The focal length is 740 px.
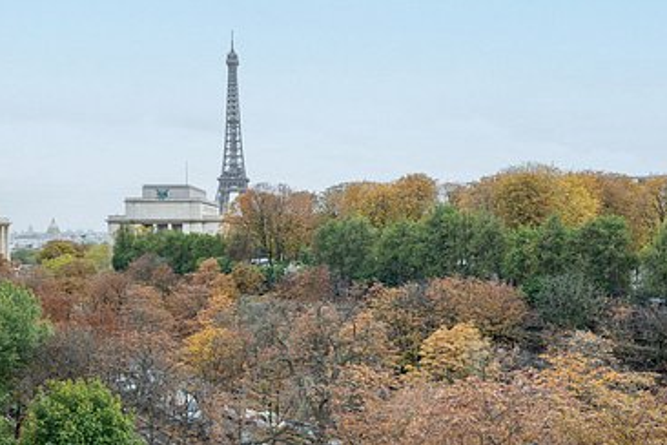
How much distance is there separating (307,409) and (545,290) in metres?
16.2

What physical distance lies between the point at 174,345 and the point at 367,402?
12.8 metres

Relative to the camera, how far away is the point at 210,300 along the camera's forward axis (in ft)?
113

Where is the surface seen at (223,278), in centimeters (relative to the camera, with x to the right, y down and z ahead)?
(-558, 289, 3869)

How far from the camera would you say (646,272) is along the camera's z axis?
31.3m

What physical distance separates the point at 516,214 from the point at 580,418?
110 ft

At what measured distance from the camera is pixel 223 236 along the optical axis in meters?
51.5

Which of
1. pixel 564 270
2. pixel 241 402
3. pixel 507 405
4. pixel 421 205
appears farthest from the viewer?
pixel 421 205

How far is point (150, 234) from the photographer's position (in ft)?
174

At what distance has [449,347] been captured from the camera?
21.5 meters

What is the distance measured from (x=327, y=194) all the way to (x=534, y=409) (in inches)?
1943

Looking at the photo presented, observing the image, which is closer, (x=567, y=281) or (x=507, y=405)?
(x=507, y=405)

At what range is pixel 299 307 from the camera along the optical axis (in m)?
29.7

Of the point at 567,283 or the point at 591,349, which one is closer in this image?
the point at 591,349

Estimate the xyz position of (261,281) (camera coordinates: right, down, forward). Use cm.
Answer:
(-377, 320, 4013)

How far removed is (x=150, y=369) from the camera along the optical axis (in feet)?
66.8

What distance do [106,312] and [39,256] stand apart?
42.8 meters

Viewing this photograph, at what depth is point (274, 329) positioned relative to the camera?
79.6ft

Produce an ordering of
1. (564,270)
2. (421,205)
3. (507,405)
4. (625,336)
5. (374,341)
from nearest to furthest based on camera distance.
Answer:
1. (507,405)
2. (374,341)
3. (625,336)
4. (564,270)
5. (421,205)

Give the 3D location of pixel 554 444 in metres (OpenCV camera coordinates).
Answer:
(3.30, 3.30, 10.73)

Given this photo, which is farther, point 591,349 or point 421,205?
point 421,205

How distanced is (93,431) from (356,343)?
358 inches

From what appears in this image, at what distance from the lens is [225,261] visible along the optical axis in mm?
46086
